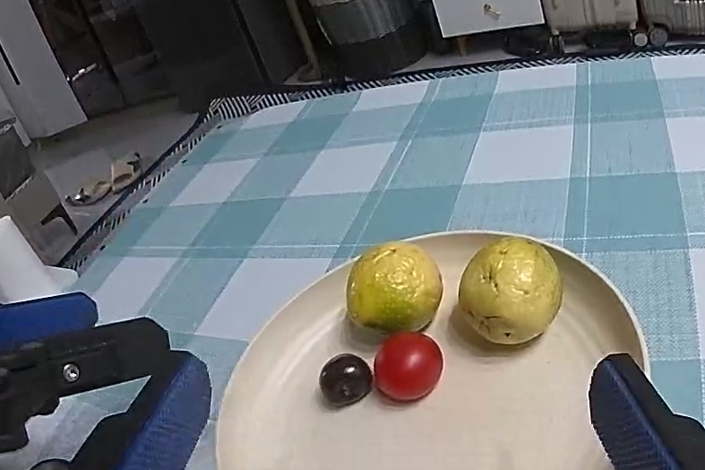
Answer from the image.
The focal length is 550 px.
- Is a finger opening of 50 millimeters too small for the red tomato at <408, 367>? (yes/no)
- no
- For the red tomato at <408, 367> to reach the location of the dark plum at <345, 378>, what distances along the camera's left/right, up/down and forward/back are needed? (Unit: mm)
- 29 millimeters left / 9 millimeters down / 11 millimeters forward
